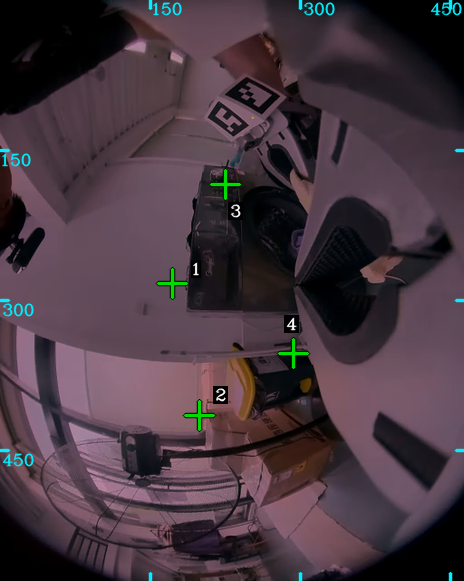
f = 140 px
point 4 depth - 87 cm
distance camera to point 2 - 101 cm
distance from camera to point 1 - 102 cm
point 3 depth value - 42 cm
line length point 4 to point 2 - 105 cm
